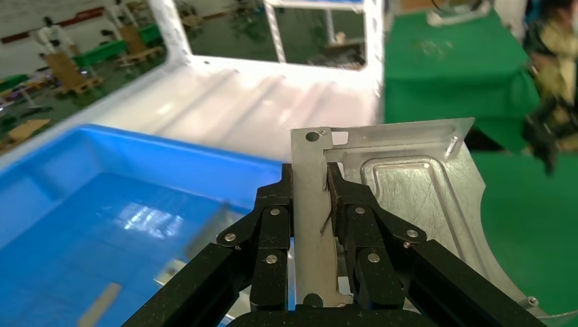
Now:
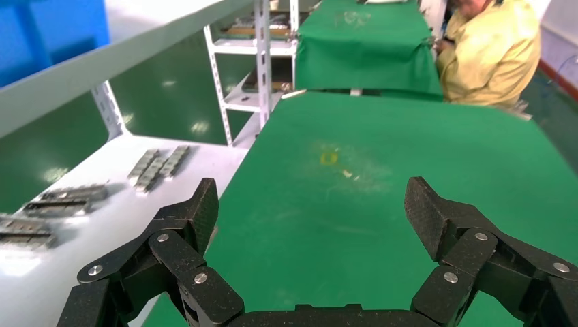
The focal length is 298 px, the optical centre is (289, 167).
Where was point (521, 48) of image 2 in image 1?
out of view
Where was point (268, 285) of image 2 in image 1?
out of view
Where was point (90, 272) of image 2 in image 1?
on the gripper
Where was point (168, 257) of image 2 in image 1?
on the gripper
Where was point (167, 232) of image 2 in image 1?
on the gripper
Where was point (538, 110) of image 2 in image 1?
out of view
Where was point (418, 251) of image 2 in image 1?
out of view
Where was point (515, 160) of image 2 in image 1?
out of view
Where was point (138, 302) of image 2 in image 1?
on the gripper
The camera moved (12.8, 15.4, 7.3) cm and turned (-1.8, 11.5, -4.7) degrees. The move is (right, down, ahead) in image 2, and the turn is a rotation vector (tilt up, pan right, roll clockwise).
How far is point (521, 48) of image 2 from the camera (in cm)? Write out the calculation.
Match in image 1: out of view, so can't triangulate
Estimated depth ≈ 113.7 cm
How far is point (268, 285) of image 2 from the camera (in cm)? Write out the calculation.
Match in image 1: out of view, so can't triangulate
Estimated depth ≈ 36.9 cm
